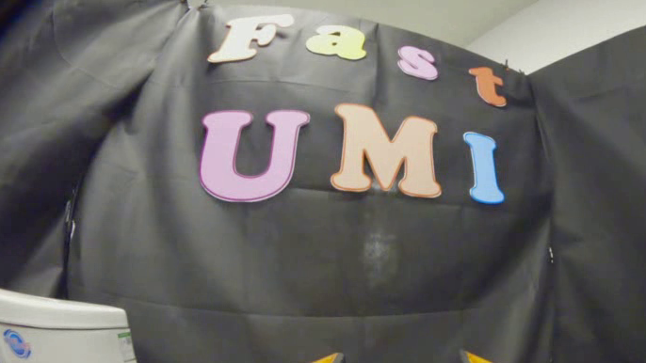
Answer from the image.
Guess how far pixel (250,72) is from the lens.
About 98.8cm.
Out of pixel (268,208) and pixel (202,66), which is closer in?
Pixel (268,208).
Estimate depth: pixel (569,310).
About 79.8cm.
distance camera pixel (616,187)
About 79.2cm.
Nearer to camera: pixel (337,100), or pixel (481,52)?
Pixel (337,100).
